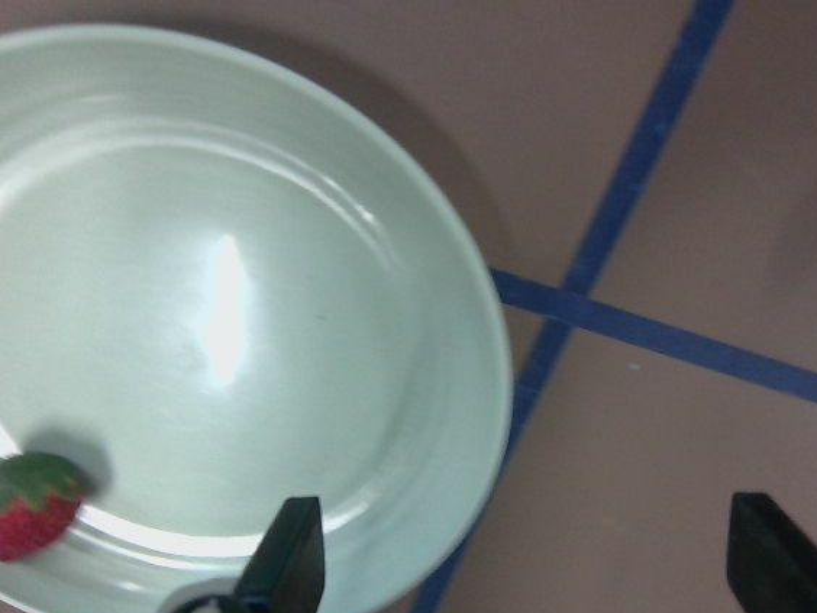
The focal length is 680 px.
**Question:** If the photo were rotated a quarter turn clockwise, would the small red strawberry near (44,486) end up nearer the top or bottom?
**Answer:** top

**Question:** Imagine wiping the image blank with a sideways stroke beginning at the left border. Does the plate near (252,318) vanish ahead of the centre point?
**Answer:** yes

